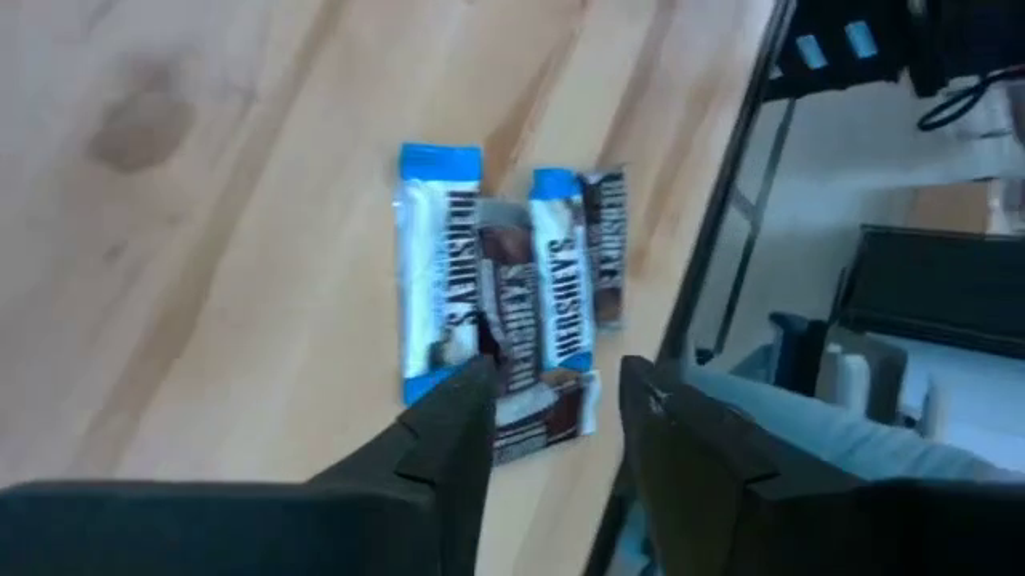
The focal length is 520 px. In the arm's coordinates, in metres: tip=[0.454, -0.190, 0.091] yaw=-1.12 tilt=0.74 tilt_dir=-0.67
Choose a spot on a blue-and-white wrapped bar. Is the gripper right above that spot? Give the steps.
Blue-and-white wrapped bar: at (439, 263)
Spot straight below the gripper: (371, 335)
Gap right in the picture ≈ 0.022 m
Gap up in the picture ≈ 0.026 m
Picture right, in the arm's axes = (cos(yaw), sin(yaw)) = (cos(-1.12), sin(-1.12)) = (0.436, -0.900)
Picture up, in the arm's axes = (-sin(yaw), cos(yaw)) = (0.900, 0.436)
Move = gap right · picture right + gap up · picture up = 0.022 · (0.436, -0.900) + 0.026 · (0.900, 0.436) = (0.033, -0.008) m
New position = tip + move = (0.454, -0.190) + (0.033, -0.008) = (0.487, -0.198) m
Distance to move = √(0.033² + (-0.008)²) = 0.034 m
Lined up (within 0.02 m)? 0.034 ≥ 0.02, so no
